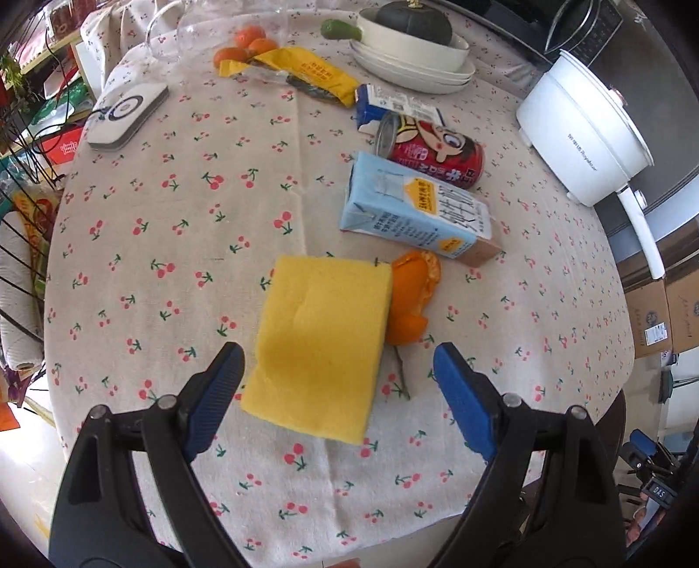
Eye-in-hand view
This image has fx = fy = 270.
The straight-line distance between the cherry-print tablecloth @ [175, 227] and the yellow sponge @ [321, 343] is 13 cm.
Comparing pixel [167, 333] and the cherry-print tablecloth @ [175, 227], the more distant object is the cherry-print tablecloth @ [175, 227].
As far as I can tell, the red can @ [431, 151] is 18 cm from the camera.
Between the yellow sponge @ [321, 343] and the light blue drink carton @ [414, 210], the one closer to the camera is the yellow sponge.
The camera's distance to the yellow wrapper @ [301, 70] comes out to 22 cm.
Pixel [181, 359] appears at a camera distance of 13 cm.
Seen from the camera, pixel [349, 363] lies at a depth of 11 cm.
